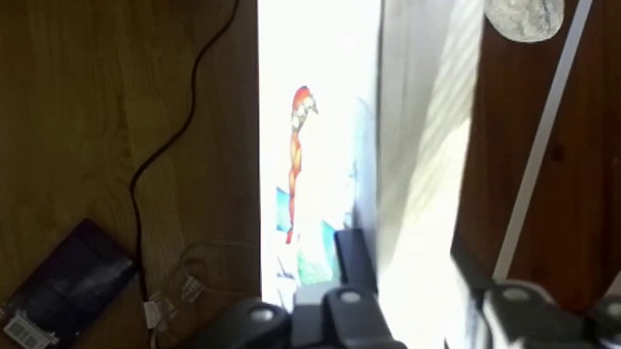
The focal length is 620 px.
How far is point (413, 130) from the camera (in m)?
0.145
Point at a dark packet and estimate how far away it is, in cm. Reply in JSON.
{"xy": [70, 293], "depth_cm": 88.4}
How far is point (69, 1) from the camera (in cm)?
90.3
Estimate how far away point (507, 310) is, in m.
0.123
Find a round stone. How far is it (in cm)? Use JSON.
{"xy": [528, 1], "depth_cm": 44.9}
